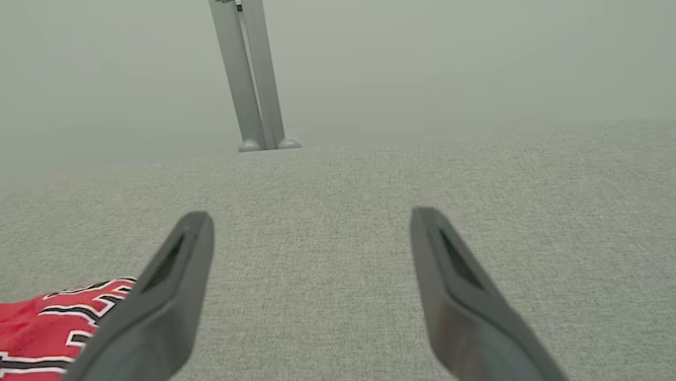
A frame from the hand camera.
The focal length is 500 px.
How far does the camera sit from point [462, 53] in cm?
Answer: 73.7 centimetres
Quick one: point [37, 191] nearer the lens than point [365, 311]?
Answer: no
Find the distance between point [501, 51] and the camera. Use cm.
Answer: 73.3 centimetres
